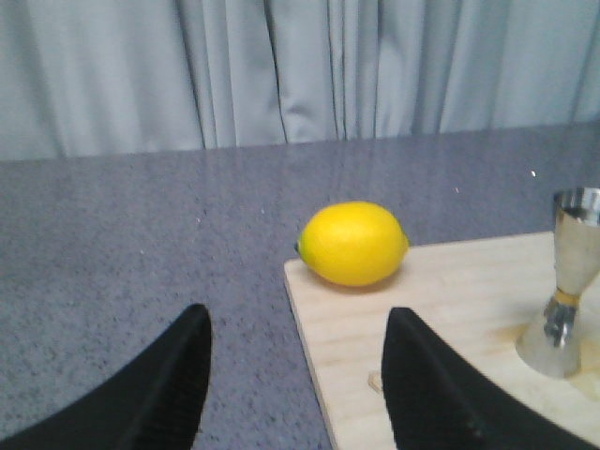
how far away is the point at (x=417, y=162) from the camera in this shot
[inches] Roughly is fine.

Around 26 in.

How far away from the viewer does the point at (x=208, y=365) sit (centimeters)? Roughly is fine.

Depth: 11 cm.

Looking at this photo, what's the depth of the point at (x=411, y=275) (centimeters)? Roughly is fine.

Roughly 40 cm from the viewpoint.

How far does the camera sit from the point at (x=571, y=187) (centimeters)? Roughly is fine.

The camera is 60 cm from the point at (x=571, y=187).

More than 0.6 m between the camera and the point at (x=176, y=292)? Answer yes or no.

No.

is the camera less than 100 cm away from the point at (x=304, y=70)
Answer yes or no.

Yes.

